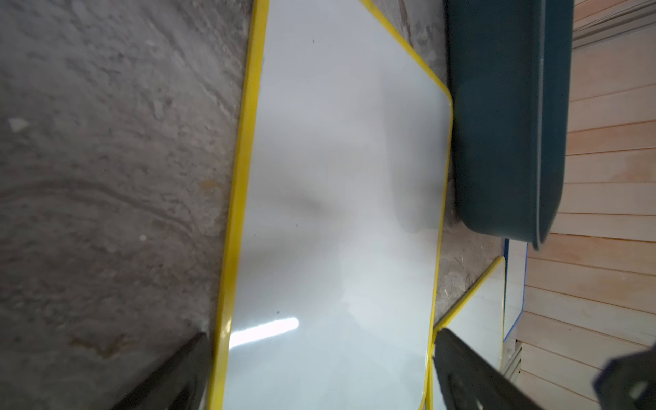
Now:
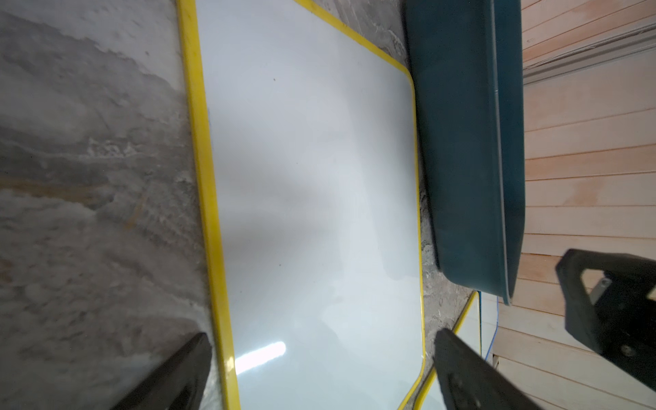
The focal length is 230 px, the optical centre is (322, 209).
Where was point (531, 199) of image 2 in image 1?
[571, 175]
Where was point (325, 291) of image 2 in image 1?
[346, 165]
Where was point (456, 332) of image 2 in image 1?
[478, 286]
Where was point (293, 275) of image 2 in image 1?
[316, 131]
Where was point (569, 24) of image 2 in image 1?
out of view
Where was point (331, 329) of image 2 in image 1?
[350, 206]
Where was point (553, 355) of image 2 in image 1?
[585, 343]
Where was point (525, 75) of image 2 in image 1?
[575, 37]
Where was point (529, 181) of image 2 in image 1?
[570, 156]
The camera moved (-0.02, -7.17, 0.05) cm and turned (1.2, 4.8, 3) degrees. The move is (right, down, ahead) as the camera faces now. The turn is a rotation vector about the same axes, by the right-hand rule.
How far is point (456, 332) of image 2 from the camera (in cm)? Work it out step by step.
In image 1: (478, 286)
Lens distortion: small, but non-square pixels can throw off triangulation
Estimated depth ~ 33.7 cm
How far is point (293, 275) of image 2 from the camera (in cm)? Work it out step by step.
In image 1: (316, 131)
Lens distortion: small
Without the rotation = (316, 131) rotated by (-1.2, -4.8, -3) degrees = (293, 137)
Parallax in y = 137 - 275 = -138 px
Pixels from centre = 137 - 209 = -72 px
Depth = (focal length * move down - pixels from centre * move ahead) / parallax = (230 * (-7.17) - (-72) * 0.05) / (-138) = (-1649.1 - (-3.6)) / (-138) = -1645.5 / (-138) = 11.9 cm
